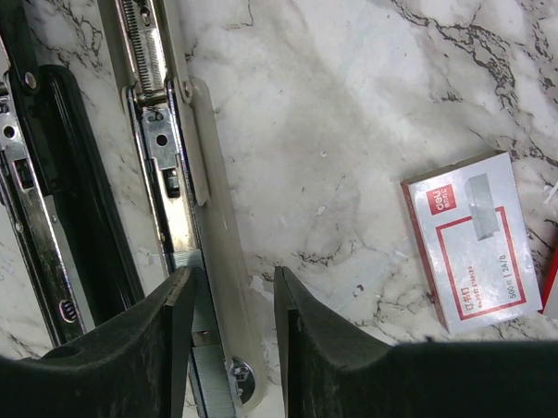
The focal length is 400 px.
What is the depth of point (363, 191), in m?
0.168
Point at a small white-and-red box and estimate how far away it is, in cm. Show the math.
Position in the image: (462, 198)
Opposite edges: (421, 257), (524, 229)
Size in the image = sqrt((524 - 421)^2 + (257 - 229)^2) = 107 px
Real size ≈ 4.0 cm
Distance from the camera = focal length * real size / size in the image = 400 * 4.0 / 107 = 15.0 cm
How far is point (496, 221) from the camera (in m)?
0.157
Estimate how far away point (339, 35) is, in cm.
15.4
